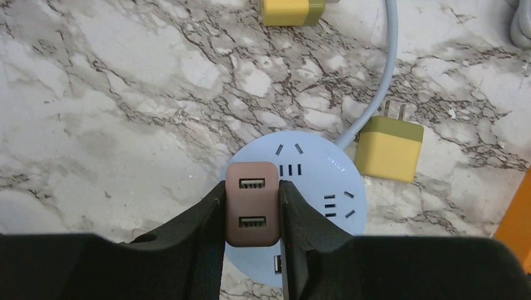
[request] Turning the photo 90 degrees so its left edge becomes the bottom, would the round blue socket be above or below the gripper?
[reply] above
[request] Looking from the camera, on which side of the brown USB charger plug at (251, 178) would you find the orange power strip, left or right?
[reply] right
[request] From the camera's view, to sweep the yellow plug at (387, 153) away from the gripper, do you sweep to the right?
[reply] yes
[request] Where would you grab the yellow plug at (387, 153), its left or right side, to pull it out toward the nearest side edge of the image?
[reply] right
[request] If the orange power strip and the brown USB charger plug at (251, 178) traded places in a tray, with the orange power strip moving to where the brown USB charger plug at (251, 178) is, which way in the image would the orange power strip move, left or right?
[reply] left
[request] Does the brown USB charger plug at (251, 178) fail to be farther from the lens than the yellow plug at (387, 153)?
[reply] yes
